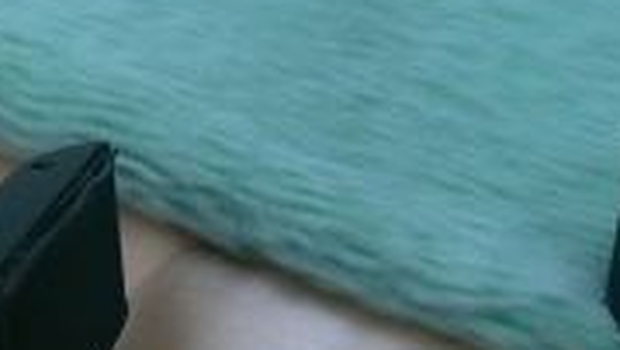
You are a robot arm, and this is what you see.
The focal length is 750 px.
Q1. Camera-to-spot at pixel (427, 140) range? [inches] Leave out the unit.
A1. 4

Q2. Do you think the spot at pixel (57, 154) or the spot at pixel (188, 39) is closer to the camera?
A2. spot at pixel (57, 154)

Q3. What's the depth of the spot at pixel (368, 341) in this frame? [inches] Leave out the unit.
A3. 4

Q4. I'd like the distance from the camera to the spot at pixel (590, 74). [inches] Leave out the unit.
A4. 5

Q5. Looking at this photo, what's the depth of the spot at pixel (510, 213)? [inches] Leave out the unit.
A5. 4

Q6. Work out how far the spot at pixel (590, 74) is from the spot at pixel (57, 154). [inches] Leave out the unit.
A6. 3

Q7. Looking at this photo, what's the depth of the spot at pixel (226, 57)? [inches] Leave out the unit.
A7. 5

